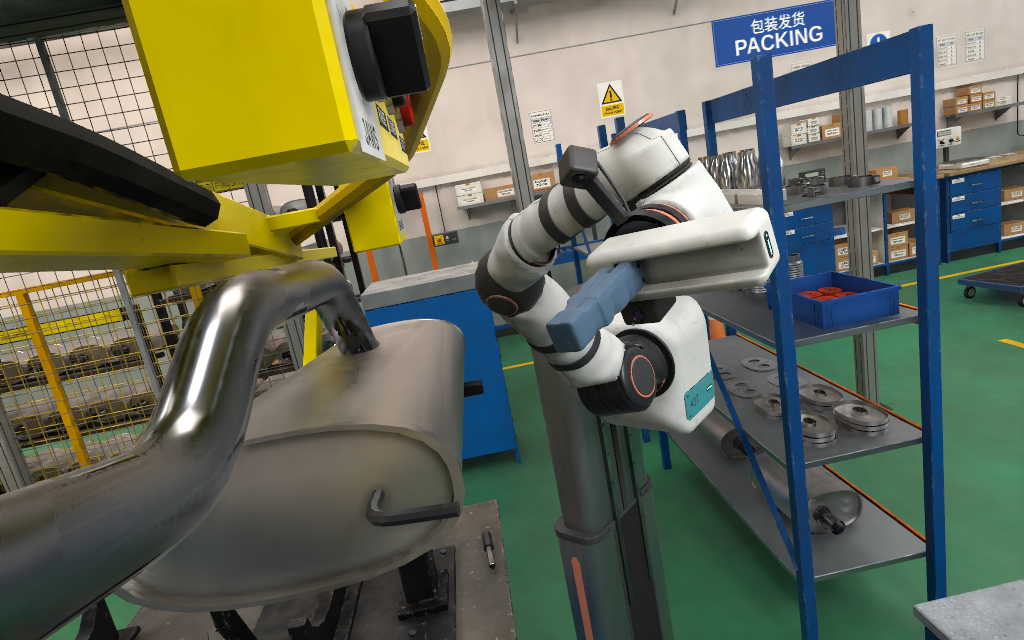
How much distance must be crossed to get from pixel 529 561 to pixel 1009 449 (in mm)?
2149

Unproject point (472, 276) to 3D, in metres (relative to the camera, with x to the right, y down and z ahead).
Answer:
(-0.203, -0.224, 3.101)

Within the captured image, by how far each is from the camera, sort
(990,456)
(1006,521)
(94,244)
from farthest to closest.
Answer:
(990,456), (1006,521), (94,244)

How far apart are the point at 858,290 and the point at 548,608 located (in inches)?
59.53

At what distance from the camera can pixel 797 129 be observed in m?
5.792

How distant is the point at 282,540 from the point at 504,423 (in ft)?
9.467

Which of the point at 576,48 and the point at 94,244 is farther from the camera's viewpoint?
the point at 576,48

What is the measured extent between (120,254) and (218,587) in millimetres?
247

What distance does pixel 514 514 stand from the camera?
286.5cm

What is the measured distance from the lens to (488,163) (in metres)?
5.782

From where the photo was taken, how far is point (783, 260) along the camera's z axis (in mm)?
1515

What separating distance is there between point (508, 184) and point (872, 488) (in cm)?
410.6

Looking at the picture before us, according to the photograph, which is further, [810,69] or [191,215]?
[810,69]

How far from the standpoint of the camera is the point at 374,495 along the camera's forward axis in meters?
0.425

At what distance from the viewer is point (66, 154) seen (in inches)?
13.08

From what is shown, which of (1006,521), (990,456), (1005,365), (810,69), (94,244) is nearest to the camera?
(94,244)

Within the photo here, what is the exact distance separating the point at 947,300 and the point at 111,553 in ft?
18.749

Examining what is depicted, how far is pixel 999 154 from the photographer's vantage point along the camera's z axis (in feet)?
20.320

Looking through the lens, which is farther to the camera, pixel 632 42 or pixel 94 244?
pixel 632 42

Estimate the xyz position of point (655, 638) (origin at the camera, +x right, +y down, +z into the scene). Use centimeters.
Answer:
(30.4, 67.5, 127.7)

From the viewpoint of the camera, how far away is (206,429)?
0.311 m

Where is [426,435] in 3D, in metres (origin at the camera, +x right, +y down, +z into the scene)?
(-0.061, 0.083, 0.431)

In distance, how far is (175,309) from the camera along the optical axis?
5.788 meters
